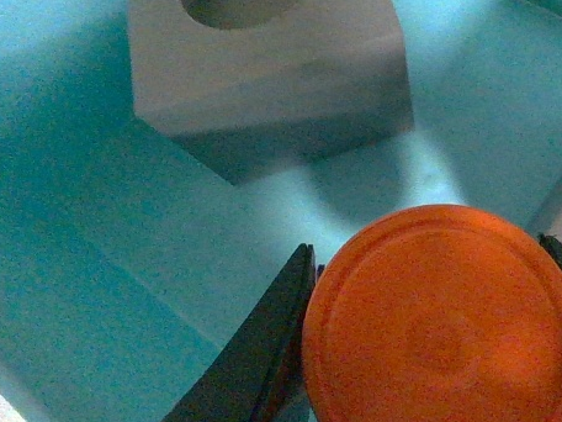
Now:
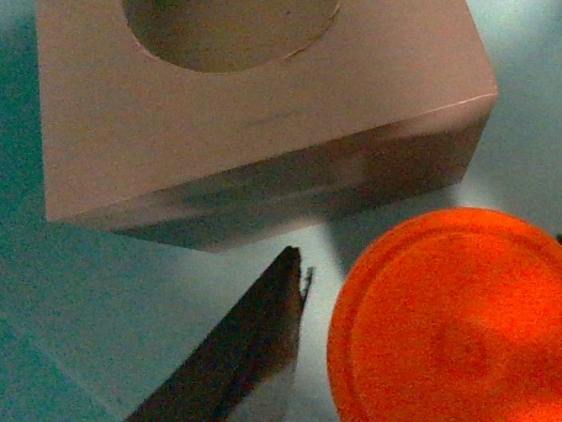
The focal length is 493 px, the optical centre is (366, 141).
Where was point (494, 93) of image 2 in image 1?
[397, 34]
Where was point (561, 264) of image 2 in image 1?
moved
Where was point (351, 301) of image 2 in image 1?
moved
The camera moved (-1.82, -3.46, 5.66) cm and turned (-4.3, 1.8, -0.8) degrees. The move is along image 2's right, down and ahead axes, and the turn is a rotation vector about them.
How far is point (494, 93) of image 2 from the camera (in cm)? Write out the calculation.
Match in image 1: (397, 34)
Lens distortion: small
Corrected for the turn = (397, 34) rotated by (4.3, -1.8, 0.8) degrees = (384, -5)
Disparity in x = 384 - 494 = -110 px
Pixels from centre = 384 - 366 = 18 px
Depth = (focal length * move right - pixels from centre * move ahead) / disparity = (493 * (-1.82) - 18 * 5.66) / (-110) = (-897.26 - 101.88) / (-110) = -999.14 / (-110) = 9.1 cm
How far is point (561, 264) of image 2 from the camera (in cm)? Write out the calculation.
Match in image 1: it moved, so can't triangulate
Depth by eye ≈ 7.9 cm
